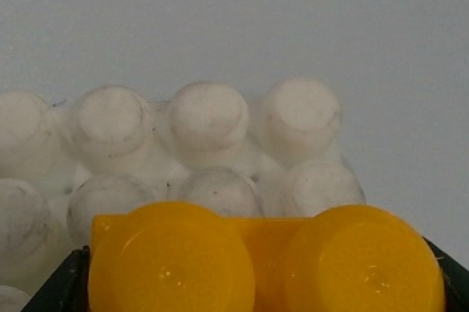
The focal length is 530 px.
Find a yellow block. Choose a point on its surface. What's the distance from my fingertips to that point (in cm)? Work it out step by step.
Where the fingertips would meet: at (230, 243), depth ~ 10.2 cm
Yellow block: at (206, 299), depth ~ 7.8 cm
Ahead = object depth - fingertip depth = 7.8 - 10.2 = -2.4 cm
Right of the fingertips ~ -0.6 cm
Down from the fingertips ~ 0.4 cm
Total distance = sqrt(ahead**2 + right**2 + down**2) = sqrt((-2.4)**2 + (-0.6)**2 + 0.4**2) = 2.5 cm
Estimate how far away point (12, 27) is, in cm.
21.5
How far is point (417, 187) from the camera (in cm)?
18.5
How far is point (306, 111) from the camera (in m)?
0.17
